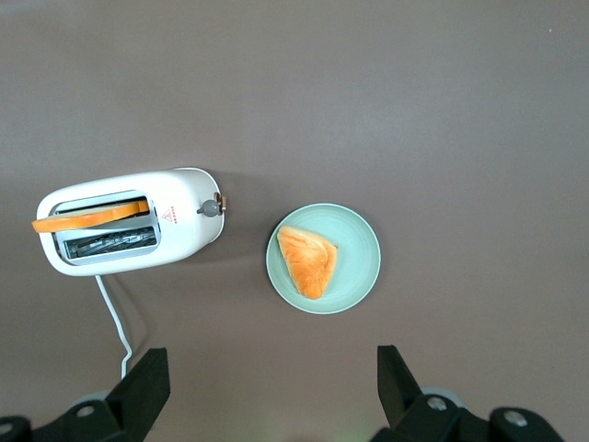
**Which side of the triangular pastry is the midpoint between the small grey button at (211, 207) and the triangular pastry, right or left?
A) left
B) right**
A

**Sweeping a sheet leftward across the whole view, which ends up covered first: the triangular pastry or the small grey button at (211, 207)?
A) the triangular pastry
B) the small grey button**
A

